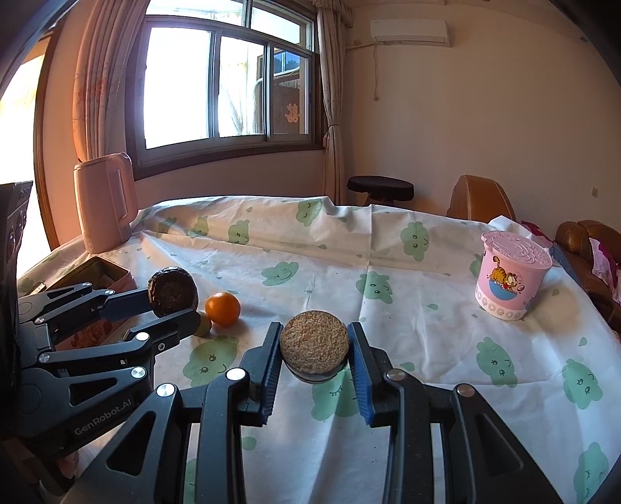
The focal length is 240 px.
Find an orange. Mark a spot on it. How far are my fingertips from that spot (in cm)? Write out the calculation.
Where the fingertips would meet: at (315, 332), depth ≈ 12.9 cm
Orange: at (222, 308), depth ≈ 21.5 cm
Ahead = object depth − fingertip depth = 21.5 − 12.9 = 8.6 cm
Right of the fingertips ≈ -8.8 cm
Down from the fingertips ≈ 0.3 cm
Straight-line distance = √(ahead² + right² + down²) = √(8.6² + (-8.8)² + 0.3²) = 12.3 cm
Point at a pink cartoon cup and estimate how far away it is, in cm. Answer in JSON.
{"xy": [512, 279], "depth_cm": 19.4}
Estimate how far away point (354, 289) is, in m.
0.278
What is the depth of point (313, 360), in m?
0.096
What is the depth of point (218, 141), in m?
1.332
